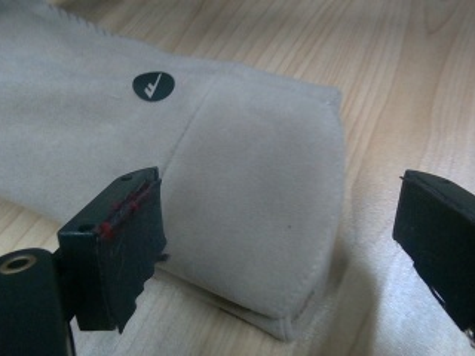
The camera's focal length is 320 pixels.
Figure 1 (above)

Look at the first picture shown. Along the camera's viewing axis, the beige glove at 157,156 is 12.2cm out.
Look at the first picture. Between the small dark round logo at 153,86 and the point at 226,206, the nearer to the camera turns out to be the point at 226,206.
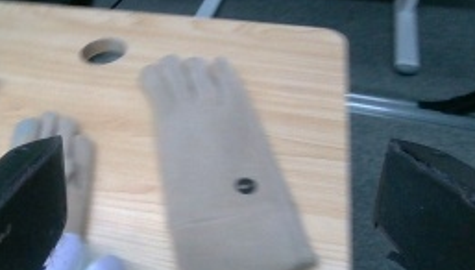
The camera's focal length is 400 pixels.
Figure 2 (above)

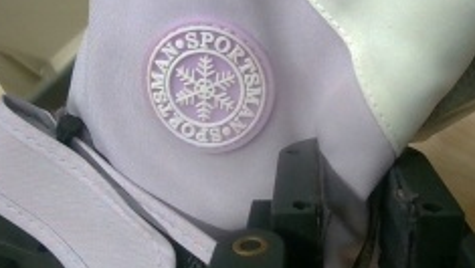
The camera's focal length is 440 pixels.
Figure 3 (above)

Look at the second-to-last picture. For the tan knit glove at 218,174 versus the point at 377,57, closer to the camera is the tan knit glove at 218,174.
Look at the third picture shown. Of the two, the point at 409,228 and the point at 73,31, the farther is the point at 73,31.
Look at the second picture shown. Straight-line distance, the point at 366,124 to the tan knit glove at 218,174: 106.3cm.
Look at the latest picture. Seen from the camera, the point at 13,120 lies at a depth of 12.6cm.
